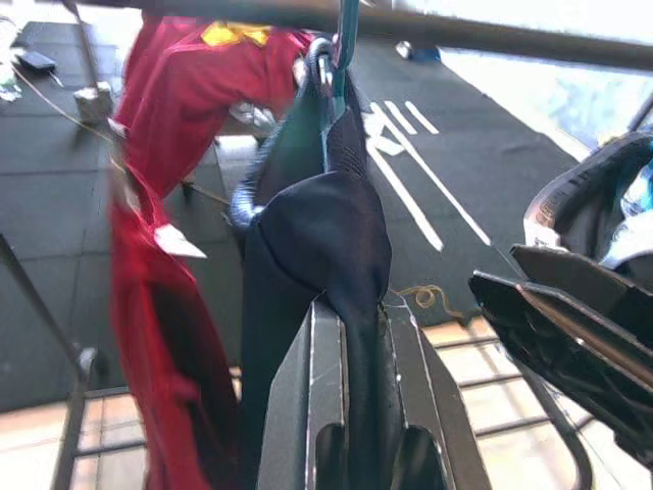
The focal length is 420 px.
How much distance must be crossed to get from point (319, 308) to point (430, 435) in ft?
0.11

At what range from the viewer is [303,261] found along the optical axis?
10.5 cm

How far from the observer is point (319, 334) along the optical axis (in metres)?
0.08

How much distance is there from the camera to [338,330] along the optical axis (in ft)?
0.27

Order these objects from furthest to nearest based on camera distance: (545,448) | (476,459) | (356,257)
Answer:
(545,448), (356,257), (476,459)

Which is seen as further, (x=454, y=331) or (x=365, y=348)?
(x=454, y=331)

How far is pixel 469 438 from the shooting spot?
65 millimetres

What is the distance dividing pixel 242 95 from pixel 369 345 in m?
0.91

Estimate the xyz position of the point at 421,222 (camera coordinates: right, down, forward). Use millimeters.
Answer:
(291, -71, 1318)

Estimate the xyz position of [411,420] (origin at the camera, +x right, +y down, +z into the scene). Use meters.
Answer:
(0.013, 0.028, 0.066)

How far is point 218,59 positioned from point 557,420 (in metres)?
1.03

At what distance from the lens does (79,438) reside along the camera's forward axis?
0.76m

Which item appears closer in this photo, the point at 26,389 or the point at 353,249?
the point at 353,249

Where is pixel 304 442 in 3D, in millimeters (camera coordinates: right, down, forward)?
(-4, 30, 63)

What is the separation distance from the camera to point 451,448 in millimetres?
63

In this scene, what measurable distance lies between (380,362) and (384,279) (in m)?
0.02

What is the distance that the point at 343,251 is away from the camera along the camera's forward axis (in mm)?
96

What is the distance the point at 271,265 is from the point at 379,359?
0.148 ft

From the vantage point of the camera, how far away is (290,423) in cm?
6.6

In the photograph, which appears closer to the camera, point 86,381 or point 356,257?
point 356,257

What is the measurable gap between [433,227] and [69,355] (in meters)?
1.01

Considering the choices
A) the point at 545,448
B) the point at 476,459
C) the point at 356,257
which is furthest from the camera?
the point at 545,448

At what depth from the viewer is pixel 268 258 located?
116 millimetres
